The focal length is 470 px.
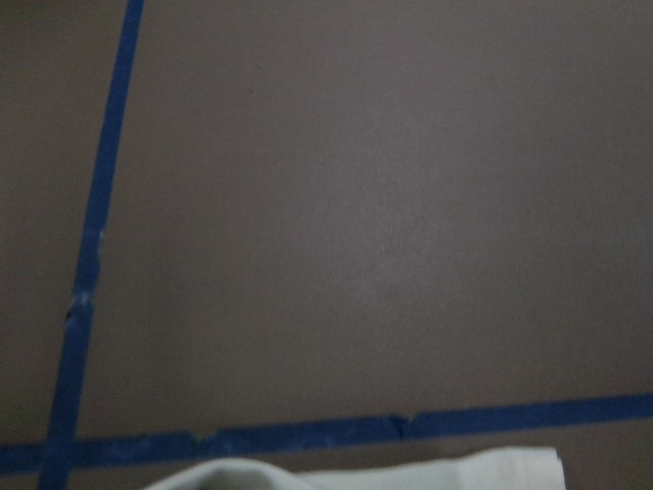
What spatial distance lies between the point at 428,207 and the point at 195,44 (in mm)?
176

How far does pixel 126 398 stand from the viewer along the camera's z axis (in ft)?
0.604

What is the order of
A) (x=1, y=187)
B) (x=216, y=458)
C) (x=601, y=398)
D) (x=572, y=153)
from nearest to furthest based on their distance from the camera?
1. (x=216, y=458)
2. (x=601, y=398)
3. (x=1, y=187)
4. (x=572, y=153)

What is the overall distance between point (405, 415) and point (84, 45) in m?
0.274

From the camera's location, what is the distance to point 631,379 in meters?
0.209

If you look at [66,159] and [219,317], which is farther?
[66,159]

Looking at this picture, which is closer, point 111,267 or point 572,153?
point 111,267

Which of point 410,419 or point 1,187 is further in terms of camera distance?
point 1,187

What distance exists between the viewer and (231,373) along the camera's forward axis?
7.60 inches

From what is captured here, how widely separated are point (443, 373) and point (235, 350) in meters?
0.089

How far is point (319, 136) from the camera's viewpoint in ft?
0.864

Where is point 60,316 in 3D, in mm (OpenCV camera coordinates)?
(-112, 31, 198)

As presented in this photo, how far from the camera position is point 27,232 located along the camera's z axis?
0.709 ft

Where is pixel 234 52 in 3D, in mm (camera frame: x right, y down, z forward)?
(-58, -118, 291)

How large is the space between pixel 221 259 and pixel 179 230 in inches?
1.04

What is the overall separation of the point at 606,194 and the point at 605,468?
145 mm

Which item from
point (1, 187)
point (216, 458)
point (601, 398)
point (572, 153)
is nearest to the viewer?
point (216, 458)

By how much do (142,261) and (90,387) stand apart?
2.25 inches

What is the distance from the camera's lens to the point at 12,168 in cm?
23.2

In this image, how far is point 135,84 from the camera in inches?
10.61

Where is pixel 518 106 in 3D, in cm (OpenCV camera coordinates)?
(11.8, -8.5, 29.1)

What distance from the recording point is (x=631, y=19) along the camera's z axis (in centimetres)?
35.2

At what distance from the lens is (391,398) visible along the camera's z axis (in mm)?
194
